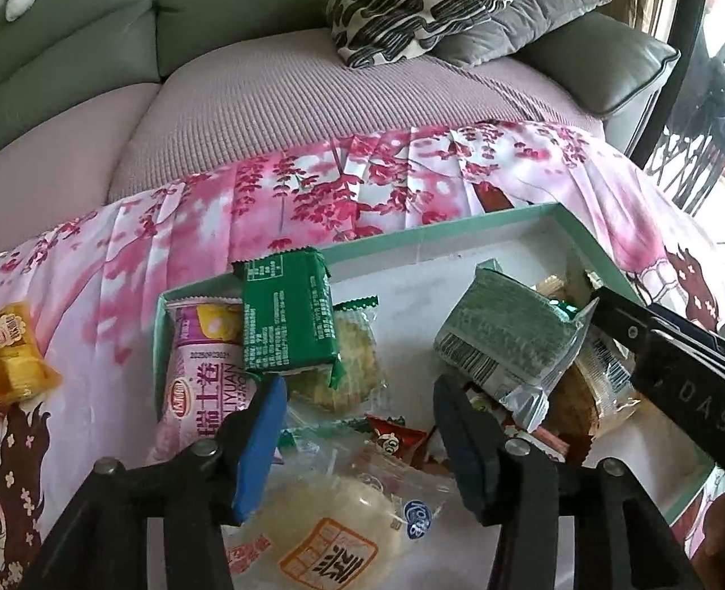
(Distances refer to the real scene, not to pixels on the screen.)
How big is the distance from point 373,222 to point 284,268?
100 mm

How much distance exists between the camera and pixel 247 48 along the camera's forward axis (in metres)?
0.539

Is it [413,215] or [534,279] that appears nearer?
[534,279]

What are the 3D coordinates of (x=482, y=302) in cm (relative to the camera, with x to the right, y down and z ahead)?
(5.9, 0.4, 16.4)

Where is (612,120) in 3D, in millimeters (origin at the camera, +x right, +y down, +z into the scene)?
(466, -322, 460)

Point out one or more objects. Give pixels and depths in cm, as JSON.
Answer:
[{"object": "green tray", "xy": [448, 232], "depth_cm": 21.9}]

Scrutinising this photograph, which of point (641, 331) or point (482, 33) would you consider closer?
point (641, 331)

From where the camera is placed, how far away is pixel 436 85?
15.65 inches

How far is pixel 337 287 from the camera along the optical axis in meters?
0.215

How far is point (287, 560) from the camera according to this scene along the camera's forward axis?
92mm

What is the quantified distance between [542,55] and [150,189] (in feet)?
2.173

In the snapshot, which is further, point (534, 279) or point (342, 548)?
point (534, 279)

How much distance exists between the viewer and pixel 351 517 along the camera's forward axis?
0.327ft

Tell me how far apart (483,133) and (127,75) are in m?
0.820

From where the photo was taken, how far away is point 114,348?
0.192m

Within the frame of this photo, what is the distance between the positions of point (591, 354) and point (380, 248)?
138mm

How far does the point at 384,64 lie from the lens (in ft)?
1.368

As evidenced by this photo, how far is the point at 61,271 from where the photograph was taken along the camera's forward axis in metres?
0.224
